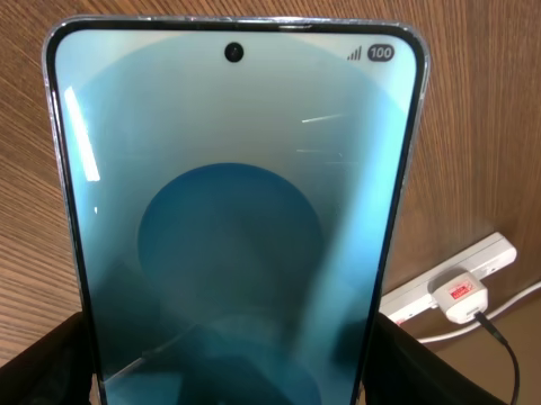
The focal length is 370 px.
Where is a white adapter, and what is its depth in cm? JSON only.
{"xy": [459, 291], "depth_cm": 38.6}
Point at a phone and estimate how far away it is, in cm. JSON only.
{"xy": [236, 119], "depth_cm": 7.1}
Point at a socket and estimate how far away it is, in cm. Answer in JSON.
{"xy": [491, 253], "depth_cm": 40.2}
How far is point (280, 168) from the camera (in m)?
0.074
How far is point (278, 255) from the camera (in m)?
0.081
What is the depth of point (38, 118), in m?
0.167
